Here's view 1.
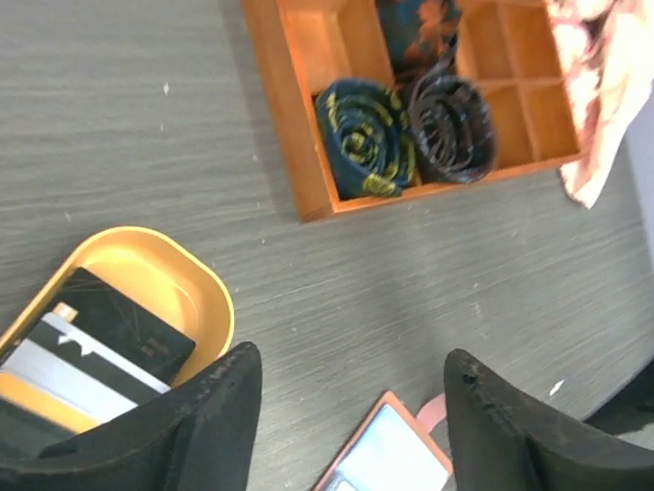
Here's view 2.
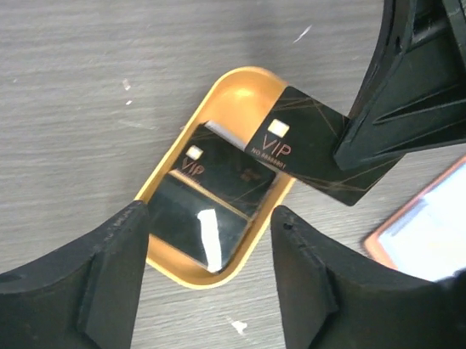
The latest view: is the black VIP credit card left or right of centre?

Right.

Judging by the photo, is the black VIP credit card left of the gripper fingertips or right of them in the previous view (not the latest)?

Left.

